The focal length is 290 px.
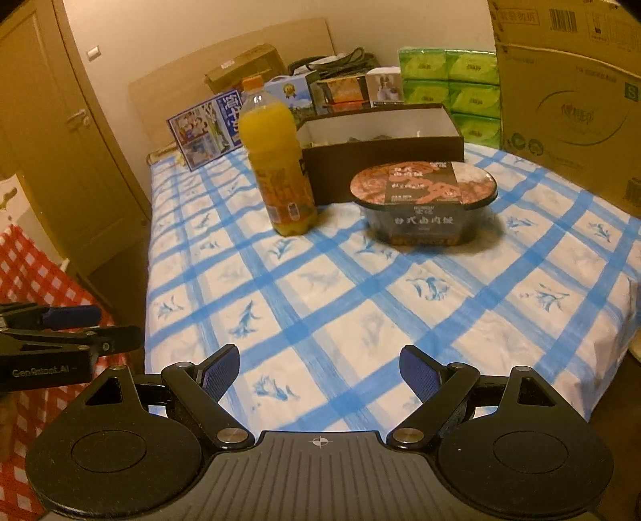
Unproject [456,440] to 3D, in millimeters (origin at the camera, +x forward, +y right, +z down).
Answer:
(52, 29, 35)

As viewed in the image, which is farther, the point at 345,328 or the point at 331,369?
the point at 345,328

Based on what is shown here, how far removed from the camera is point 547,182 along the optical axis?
1.472 feet

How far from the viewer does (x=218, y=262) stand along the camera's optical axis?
513mm

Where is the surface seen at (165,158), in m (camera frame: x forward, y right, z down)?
(1.335, -0.811, -0.626)

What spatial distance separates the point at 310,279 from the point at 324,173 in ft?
0.681

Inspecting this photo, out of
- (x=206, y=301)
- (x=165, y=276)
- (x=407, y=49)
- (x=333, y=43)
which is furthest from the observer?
(x=333, y=43)

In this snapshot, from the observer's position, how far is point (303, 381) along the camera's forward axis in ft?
1.033

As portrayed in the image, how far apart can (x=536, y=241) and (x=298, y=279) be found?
14.55 inches

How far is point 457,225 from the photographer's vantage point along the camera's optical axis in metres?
0.371

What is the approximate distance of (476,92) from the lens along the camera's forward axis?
0.538 meters

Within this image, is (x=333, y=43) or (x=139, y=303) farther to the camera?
(x=333, y=43)

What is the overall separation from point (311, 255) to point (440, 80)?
1.831ft

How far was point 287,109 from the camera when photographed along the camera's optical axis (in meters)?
0.406

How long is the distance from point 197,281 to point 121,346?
0.336 meters

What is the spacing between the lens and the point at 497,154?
566 mm

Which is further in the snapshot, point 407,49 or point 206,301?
point 407,49

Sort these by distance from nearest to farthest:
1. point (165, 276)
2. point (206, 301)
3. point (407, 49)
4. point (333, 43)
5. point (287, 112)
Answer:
point (287, 112) → point (206, 301) → point (165, 276) → point (407, 49) → point (333, 43)

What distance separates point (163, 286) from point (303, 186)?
314 mm

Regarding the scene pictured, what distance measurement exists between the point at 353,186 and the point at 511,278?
0.255 metres

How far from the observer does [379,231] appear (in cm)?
43.1

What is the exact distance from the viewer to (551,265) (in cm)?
32.6

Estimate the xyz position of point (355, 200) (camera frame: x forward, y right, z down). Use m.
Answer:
(0.400, 0.049, -0.105)
